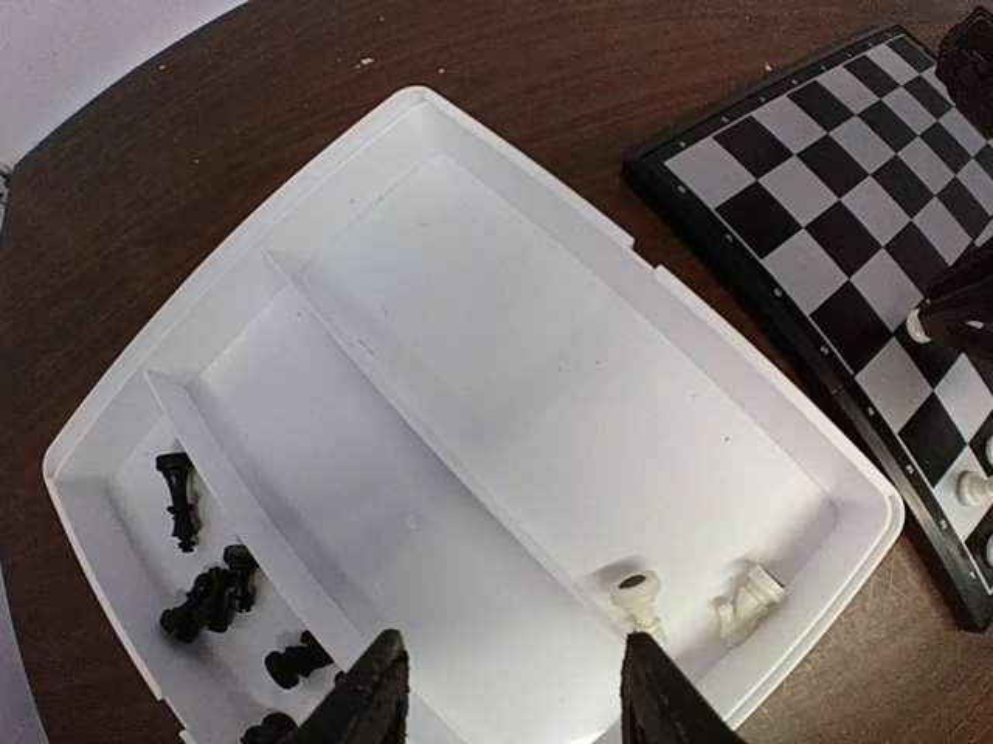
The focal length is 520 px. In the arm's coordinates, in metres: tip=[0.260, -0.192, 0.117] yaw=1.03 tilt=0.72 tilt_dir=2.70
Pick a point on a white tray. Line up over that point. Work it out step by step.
White tray: pixel (429, 383)
Going straight down, the gripper lands at: (538, 600)
Gap right in the image ≈ -0.045 m
Gap up in the image ≈ 0.088 m
Image right, in the arm's axes = (cos(yaw), sin(yaw)) = (cos(1.03), sin(1.03)) = (0.515, 0.857)
Image up, in the arm's axes = (-sin(yaw), cos(yaw)) = (-0.857, 0.515)
Move = gap right * image right + gap up * image up = -0.045 * (0.515, 0.857) + 0.088 * (-0.857, 0.515) = (-0.099, 0.007) m
New position = tip + move = (0.260, -0.192) + (-0.099, 0.007) = (0.161, -0.185) m
Length of the move = sqrt((-0.099)^2 + 0.007^2) = 0.099 m
Already lined up (within 0.02 m)? 0.099 >= 0.02, so no
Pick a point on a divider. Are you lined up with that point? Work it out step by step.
Divider: pixel (301, 589)
Going straight down, the gripper lands at: (538, 600)
Gap right in the image ≈ -0.092 m
Gap up in the image ≈ 0.001 m
Image right, in the arm's axes = (cos(yaw), sin(yaw)) = (cos(1.03), sin(1.03)) = (0.515, 0.857)
Image up, in the arm's axes = (-sin(yaw), cos(yaw)) = (-0.857, 0.515)
Move = gap right * image right + gap up * image up = -0.092 * (0.515, 0.857) + 0.001 * (-0.857, 0.515) = (-0.048, -0.078) m
New position = tip + move = (0.260, -0.192) + (-0.048, -0.078) = (0.212, -0.270) m
Length of the move = sqrt((-0.048)^2 + (-0.078)^2) = 0.092 m
Lined up (within 0.02 m)? 0.092 >= 0.02, so no
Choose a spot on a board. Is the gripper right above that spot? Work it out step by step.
Board: pixel (832, 186)
Going straight down, the gripper lands at: (538, 600)
Gap right in the image ≈ 0.150 m
Gap up in the image ≈ 0.181 m
Image right, in the arm's axes = (cos(yaw), sin(yaw)) = (cos(1.03), sin(1.03)) = (0.515, 0.857)
Image up, in the arm's axes = (-sin(yaw), cos(yaw)) = (-0.857, 0.515)
Move = gap right * image right + gap up * image up = 0.150 * (0.515, 0.857) + 0.181 * (-0.857, 0.515) = (-0.078, 0.222) m
New position = tip + move = (0.260, -0.192) + (-0.078, 0.222) = (0.182, 0.030) m
Length of the move = sqrt((-0.078)^2 + 0.222^2) = 0.235 m
Lined up (within 0.02 m)? 0.235 >= 0.02, so no
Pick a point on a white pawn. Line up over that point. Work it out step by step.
White pawn: pixel (636, 595)
Going straight down, the gripper lands at: (538, 600)
Gap right in the image ≈ 0.037 m
Gap up in the image ≈ 0.003 m
Image right, in the arm's axes = (cos(yaw), sin(yaw)) = (cos(1.03), sin(1.03)) = (0.515, 0.857)
Image up, in the arm's axes = (-sin(yaw), cos(yaw)) = (-0.857, 0.515)
Move = gap right * image right + gap up * image up = 0.037 * (0.515, 0.857) + 0.003 * (-0.857, 0.515) = (0.016, 0.033) m
New position = tip + move = (0.260, -0.192) + (0.016, 0.033) = (0.276, -0.159) m
Length of the move = sqrt(0.016^2 + 0.033^2) = 0.037 m
Already lined up (within 0.02 m)? 0.037 >= 0.02, so no
